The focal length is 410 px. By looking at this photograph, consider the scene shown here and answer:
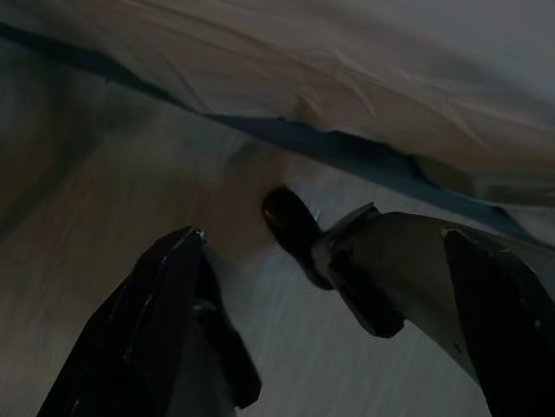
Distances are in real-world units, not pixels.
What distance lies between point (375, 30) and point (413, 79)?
0.120 feet

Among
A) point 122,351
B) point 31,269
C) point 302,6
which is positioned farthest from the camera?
point 31,269

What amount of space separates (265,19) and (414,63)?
82 mm

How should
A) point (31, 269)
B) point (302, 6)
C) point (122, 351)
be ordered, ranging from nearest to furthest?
point (122, 351) → point (302, 6) → point (31, 269)

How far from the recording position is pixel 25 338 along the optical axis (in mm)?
622

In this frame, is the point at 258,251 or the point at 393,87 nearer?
the point at 393,87

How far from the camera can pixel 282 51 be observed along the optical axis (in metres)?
0.227

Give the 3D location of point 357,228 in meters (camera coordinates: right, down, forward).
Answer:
(0.076, 0.019, 0.387)

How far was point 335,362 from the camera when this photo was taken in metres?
0.741

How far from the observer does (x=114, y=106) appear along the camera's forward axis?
610 mm

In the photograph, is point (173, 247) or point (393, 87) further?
point (393, 87)

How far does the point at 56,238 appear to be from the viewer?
613 mm

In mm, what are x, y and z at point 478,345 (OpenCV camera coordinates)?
(45, 31, 90)

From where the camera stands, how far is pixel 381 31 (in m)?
0.204

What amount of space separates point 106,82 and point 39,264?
0.284 meters

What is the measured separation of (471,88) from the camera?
0.717 feet

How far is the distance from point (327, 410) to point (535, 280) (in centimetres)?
75.5

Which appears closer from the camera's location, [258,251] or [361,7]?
[361,7]

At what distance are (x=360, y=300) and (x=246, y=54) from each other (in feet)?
0.710

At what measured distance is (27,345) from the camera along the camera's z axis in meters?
0.622

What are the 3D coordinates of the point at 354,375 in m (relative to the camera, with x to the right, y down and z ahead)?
(0.141, 0.304, 0.747)

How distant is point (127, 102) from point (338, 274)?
0.426 m

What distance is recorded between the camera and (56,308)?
0.624 meters
